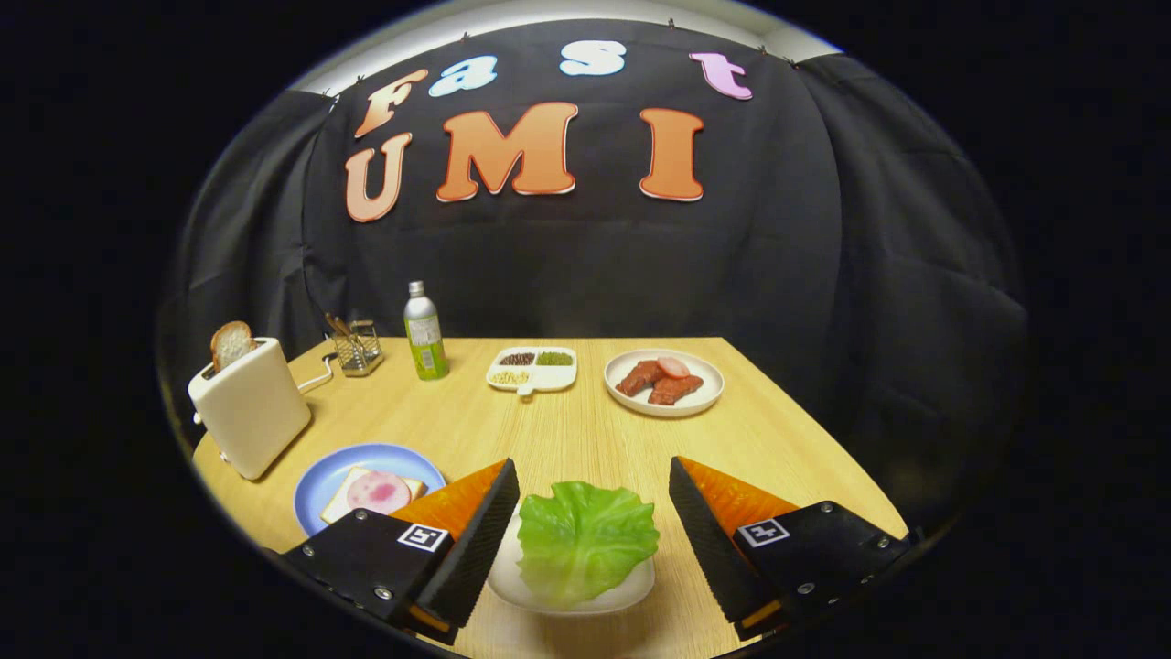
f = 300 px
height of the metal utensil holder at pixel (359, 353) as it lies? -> about 10.5 centimeters
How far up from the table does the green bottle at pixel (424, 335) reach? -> about 18.7 centimeters
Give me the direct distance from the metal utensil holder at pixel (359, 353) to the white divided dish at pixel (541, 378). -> about 39.3 centimeters
